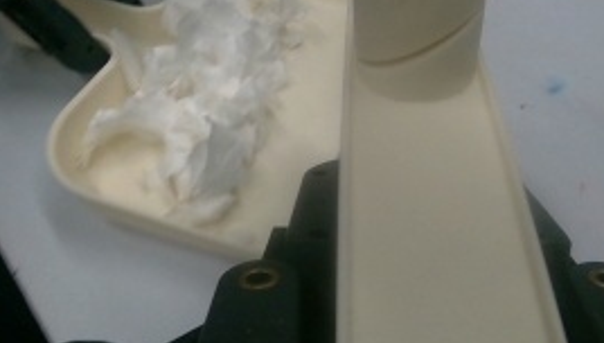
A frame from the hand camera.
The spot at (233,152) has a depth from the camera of 8.2in.
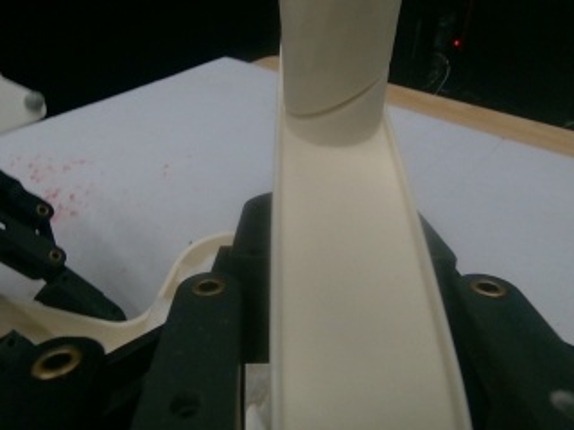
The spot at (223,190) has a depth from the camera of 12.1in.
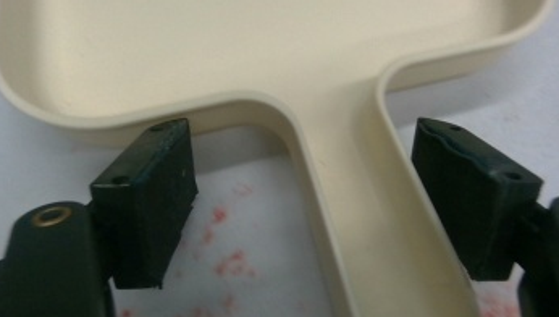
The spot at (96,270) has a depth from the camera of 2.2in.
